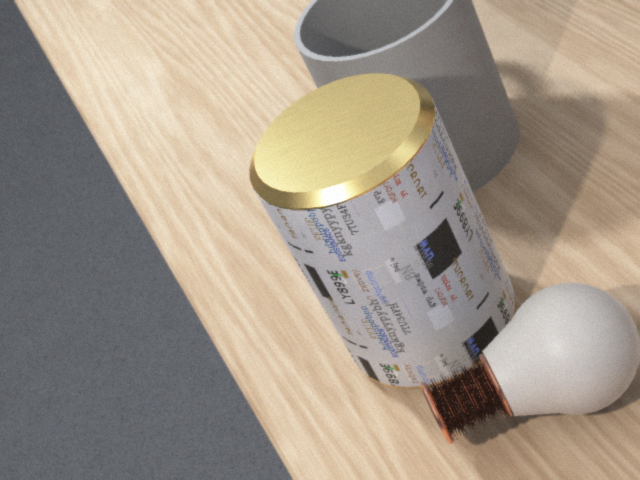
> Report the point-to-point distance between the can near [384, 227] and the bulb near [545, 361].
around 7.3 cm
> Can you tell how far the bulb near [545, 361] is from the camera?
around 39.8 cm
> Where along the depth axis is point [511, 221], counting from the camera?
around 51.5 cm
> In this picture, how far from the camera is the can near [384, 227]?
around 40.6 cm
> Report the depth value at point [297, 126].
around 43.4 cm
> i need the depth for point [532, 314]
around 40.6 cm
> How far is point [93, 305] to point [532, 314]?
around 136.5 cm
